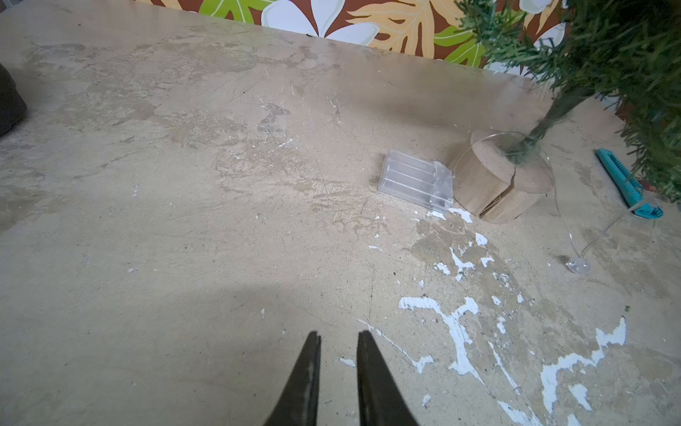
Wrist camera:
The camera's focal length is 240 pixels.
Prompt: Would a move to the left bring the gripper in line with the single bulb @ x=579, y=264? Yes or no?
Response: no

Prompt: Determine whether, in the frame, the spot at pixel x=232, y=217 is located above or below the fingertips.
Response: above

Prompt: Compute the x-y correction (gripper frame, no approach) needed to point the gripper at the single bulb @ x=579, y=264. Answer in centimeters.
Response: 26 cm right, then 8 cm down

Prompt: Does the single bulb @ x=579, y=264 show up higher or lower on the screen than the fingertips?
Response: higher

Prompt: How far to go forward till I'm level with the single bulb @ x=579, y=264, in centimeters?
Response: 14 cm

